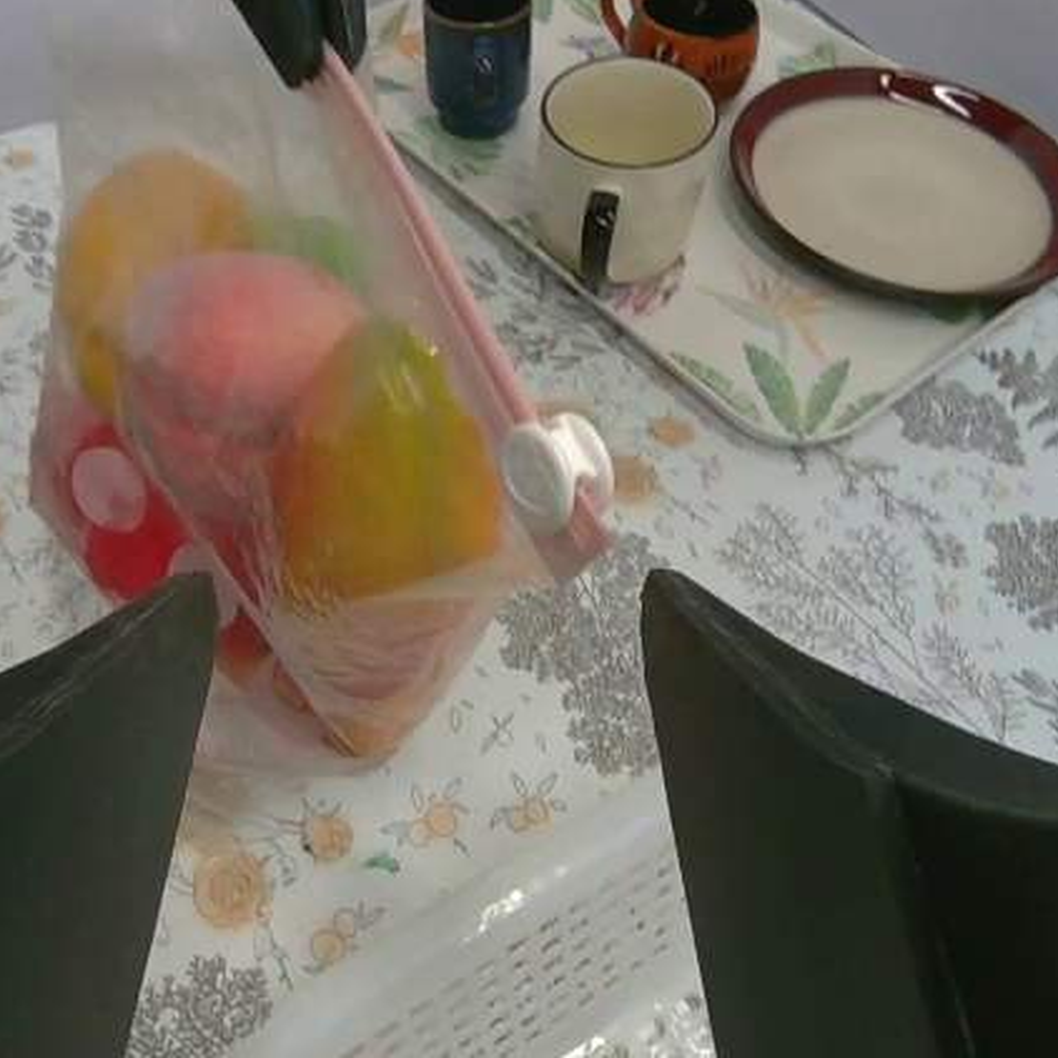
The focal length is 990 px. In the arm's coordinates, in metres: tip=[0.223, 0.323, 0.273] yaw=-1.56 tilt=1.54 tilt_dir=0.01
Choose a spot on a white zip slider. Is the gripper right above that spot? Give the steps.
White zip slider: at (555, 472)
Where the gripper would land: (436, 965)
Error right in the image ≈ 0.018 m
Error up in the image ≈ 0.007 m
Image right, in the arm's axes = (cos(yaw), sin(yaw)) = (cos(-1.56), sin(-1.56)) = (0.011, -1.000)
Image up, in the arm's axes = (-sin(yaw), cos(yaw)) = (1.000, 0.011)
Move = error right × image right + error up × image up = 0.018 × (0.011, -1.000) + 0.007 × (1.000, 0.011) = (0.007, -0.018) m
Goal = tip + move = (0.223, 0.323) + (0.007, -0.018) = (0.230, 0.305) m
Distance to move = √(0.007² + (-0.018)²) = 0.019 m
Lined up (within 0.02 m)? 0.019 < 0.02, so yes
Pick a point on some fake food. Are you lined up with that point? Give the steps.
Fake food: at (289, 407)
Where the gripper would land: (436, 965)
Error right in the image ≈ -0.031 m
Error up in the image ≈ 0.067 m
Image right, in the arm's axes = (cos(yaw), sin(yaw)) = (cos(-1.56), sin(-1.56)) = (0.011, -1.000)
Image up, in the arm's axes = (-sin(yaw), cos(yaw)) = (1.000, 0.011)
Move = error right × image right + error up × image up = -0.031 × (0.011, -1.000) + 0.067 × (1.000, 0.011) = (0.067, 0.032) m
Goal = tip + move = (0.223, 0.323) + (0.067, 0.032) = (0.290, 0.355) m
Distance to move = √(0.067² + 0.032²) = 0.074 m
Lined up (within 0.02 m)? 0.074 ≥ 0.02, so no
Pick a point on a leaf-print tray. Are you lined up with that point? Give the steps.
Leaf-print tray: at (735, 332)
Where the gripper would land: (436, 965)
Error right in the image ≈ 0.157 m
Error up in the image ≈ 0.303 m
Image right, in the arm's axes = (cos(yaw), sin(yaw)) = (cos(-1.56), sin(-1.56)) = (0.011, -1.000)
Image up, in the arm's axes = (-sin(yaw), cos(yaw)) = (1.000, 0.011)
Move = error right × image right + error up × image up = 0.157 × (0.011, -1.000) + 0.303 × (1.000, 0.011) = (0.305, -0.154) m
Goal = tip + move = (0.223, 0.323) + (0.305, -0.154) = (0.528, 0.169) m
Distance to move = √(0.305² + (-0.154)²) = 0.342 m
Lined up (within 0.02 m)? 0.342 ≥ 0.02, so no
